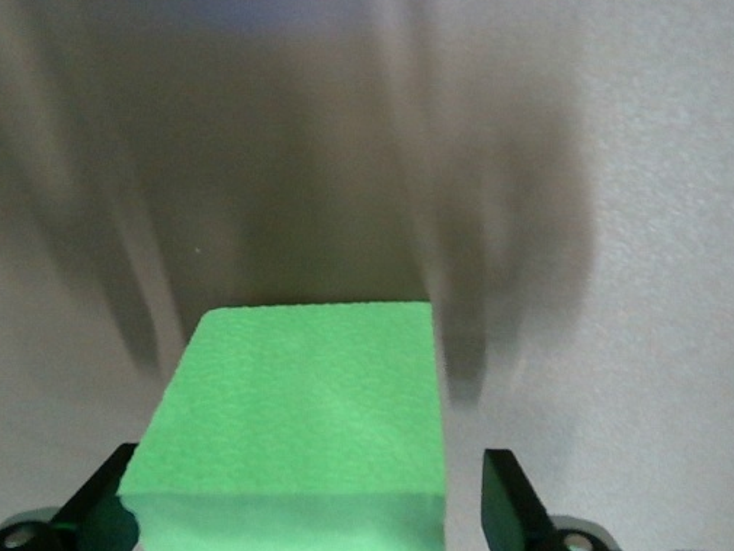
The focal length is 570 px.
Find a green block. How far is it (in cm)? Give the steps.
Position in the image: (285, 479)
Edge pixels: (135, 454), (441, 454)
Size in pixels = 441 − 135 = 306 px
True size ≈ 6.1 cm
Distance = focal length × true size ÷ size in pixels = 570 × 6.1 ÷ 306 = 11.4 cm
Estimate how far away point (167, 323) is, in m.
0.166
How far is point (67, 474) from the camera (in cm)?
21.7
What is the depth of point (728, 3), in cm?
10.0
